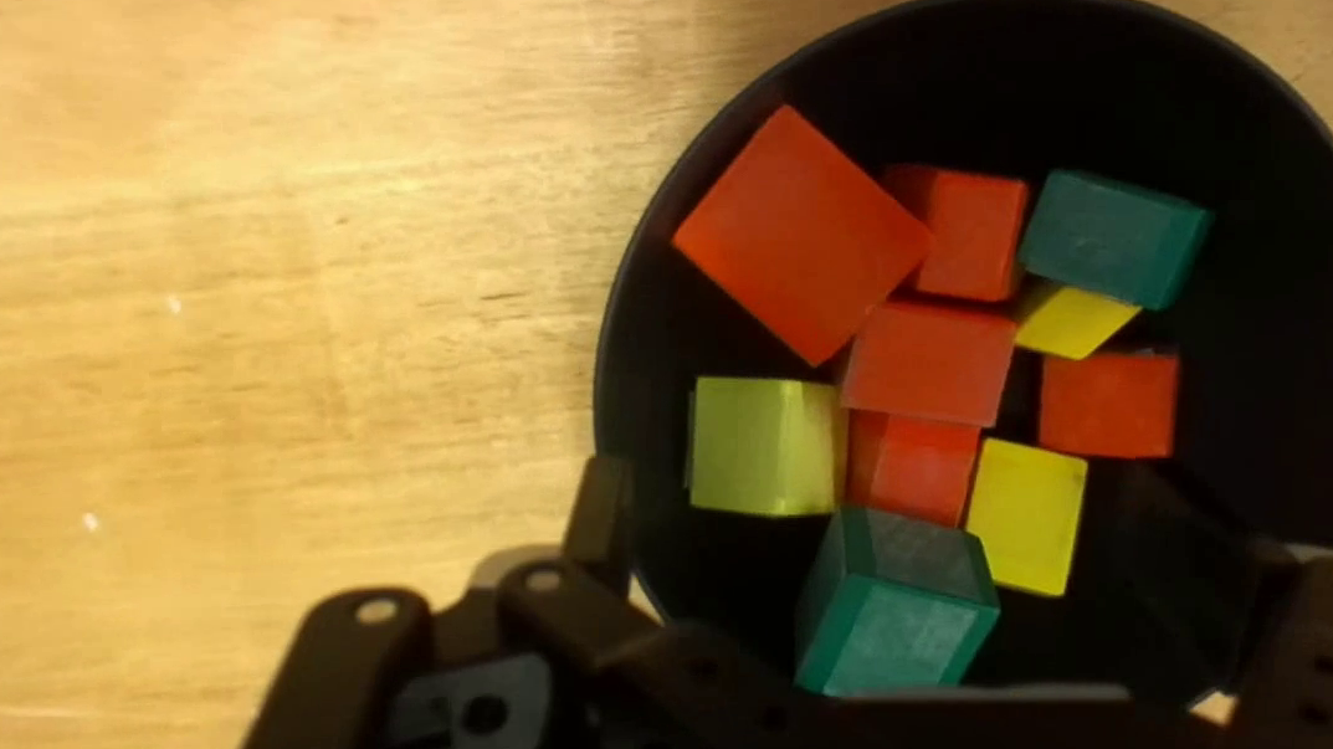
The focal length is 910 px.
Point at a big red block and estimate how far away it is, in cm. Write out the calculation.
Position in the image: (803, 236)
Endpoints: (725, 170), (877, 304)
Span in pixels = √((877 − 725)² + (304 − 170)²) = 203 px
Physical span ≈ 4.6 cm
Depth = focal length × physical span / span in pixels = 910 × 4.6 / 203 = 20.6 cm
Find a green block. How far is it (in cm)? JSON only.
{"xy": [1111, 236], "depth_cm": 20.7}
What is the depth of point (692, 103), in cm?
24.4
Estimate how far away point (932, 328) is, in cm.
21.5
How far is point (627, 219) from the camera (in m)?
0.251
